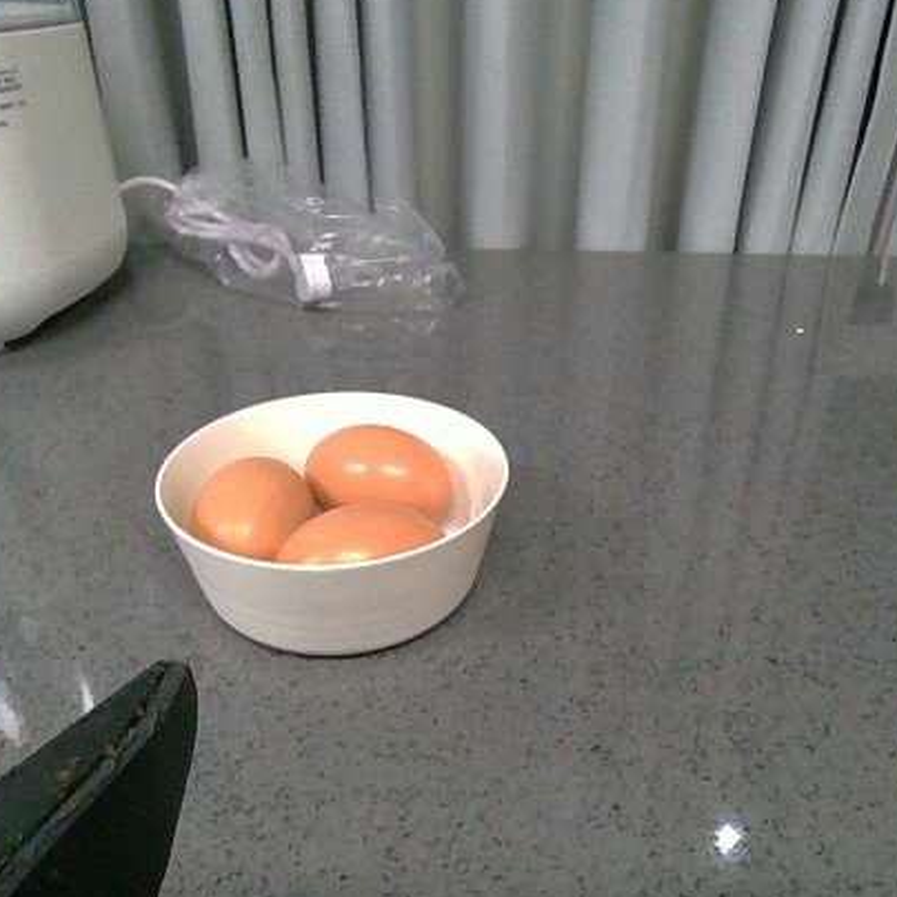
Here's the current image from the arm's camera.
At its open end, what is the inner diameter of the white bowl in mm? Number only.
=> 113
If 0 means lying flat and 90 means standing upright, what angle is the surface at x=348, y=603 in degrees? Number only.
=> 75
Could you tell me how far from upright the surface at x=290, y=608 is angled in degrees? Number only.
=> 15
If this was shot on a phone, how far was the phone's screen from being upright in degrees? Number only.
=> 28
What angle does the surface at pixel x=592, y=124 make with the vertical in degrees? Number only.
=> 3
